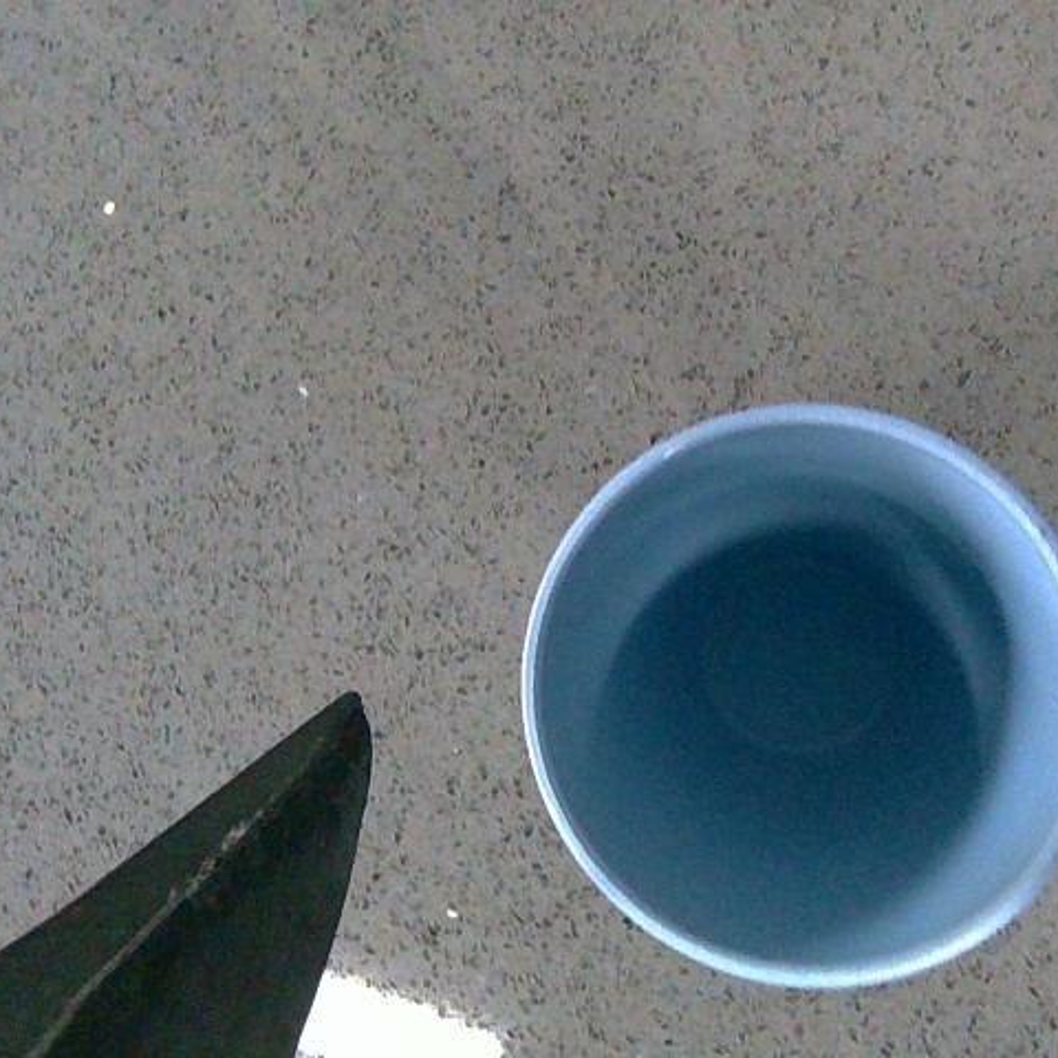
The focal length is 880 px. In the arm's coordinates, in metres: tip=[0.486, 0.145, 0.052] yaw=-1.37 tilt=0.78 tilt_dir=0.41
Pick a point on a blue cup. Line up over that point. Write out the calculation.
Blue cup: at (812, 677)
Spot straight below the gripper: (767, 744)
Offset right in the image ≈ 0.010 m
Offset up in the image ≈ 0.016 m
Image right, in the arm's axes = (cos(yaw), sin(yaw)) = (cos(-1.37), sin(-1.37)) = (0.199, -0.980)
Image up, in the arm's axes = (-sin(yaw), cos(yaw)) = (0.980, 0.199)
Move = offset right × image right + offset up × image up = 0.010 × (0.199, -0.980) + 0.016 × (0.980, 0.199) = (0.018, -0.007) m
Target = tip + move = (0.486, 0.145) + (0.018, -0.007) = (0.504, 0.138) m
Length of the move = √(0.018² + (-0.007)²) = 0.019 m
Lined up to begin with (within 0.02 m)? 0.019 < 0.02, so yes
